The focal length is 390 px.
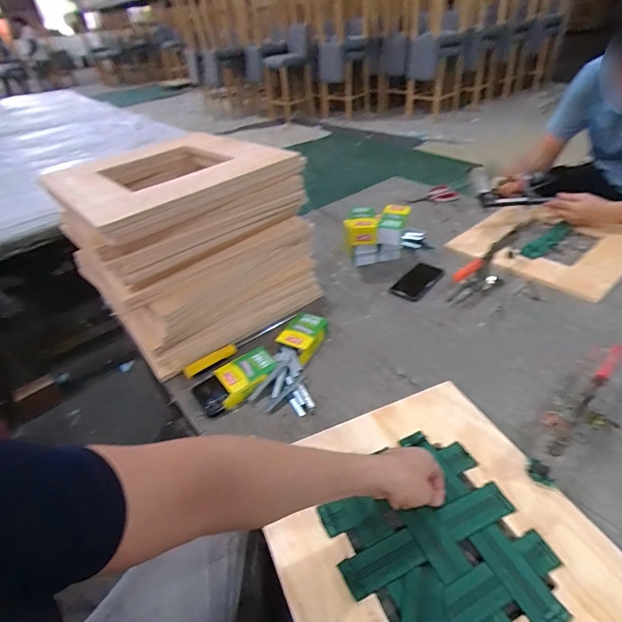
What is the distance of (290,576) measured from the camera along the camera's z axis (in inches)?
19.46

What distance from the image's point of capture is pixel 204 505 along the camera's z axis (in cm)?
36.2

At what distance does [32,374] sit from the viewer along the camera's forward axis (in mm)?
1622

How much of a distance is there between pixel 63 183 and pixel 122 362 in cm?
101.4

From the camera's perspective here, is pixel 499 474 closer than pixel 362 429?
Yes

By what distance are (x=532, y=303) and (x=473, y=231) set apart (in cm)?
35.2

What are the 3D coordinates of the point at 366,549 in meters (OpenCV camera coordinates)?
(0.074, 0.318, 0.516)

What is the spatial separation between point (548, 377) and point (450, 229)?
60.5cm

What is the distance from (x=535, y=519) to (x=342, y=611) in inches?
11.28

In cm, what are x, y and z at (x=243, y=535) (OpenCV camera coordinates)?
(-10.0, 33.2, 57.0)

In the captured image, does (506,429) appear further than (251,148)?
No

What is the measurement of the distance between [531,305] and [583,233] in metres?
0.41

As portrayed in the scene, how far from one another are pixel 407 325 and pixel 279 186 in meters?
0.42

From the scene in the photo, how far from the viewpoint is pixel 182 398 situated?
77.3cm

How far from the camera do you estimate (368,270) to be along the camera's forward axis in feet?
3.54

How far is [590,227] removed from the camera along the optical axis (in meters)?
1.13

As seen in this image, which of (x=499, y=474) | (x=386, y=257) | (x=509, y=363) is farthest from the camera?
(x=386, y=257)

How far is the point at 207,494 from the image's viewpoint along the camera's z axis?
36.4 centimetres

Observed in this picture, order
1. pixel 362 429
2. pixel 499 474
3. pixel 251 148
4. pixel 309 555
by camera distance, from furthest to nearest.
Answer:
pixel 251 148
pixel 362 429
pixel 499 474
pixel 309 555

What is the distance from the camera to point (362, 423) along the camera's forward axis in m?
0.67

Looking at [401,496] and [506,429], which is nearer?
[401,496]

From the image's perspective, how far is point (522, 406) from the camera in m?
0.70

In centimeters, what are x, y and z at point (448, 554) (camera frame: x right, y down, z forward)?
(18.0, 31.8, 50.5)
